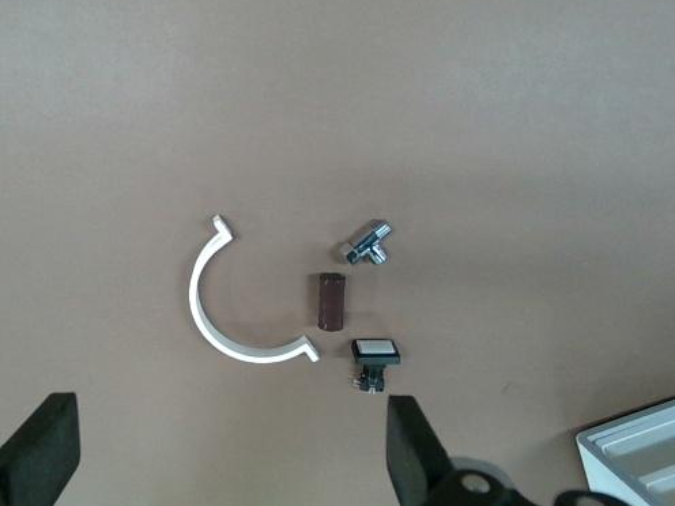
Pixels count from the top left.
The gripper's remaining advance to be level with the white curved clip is 43.0 cm.
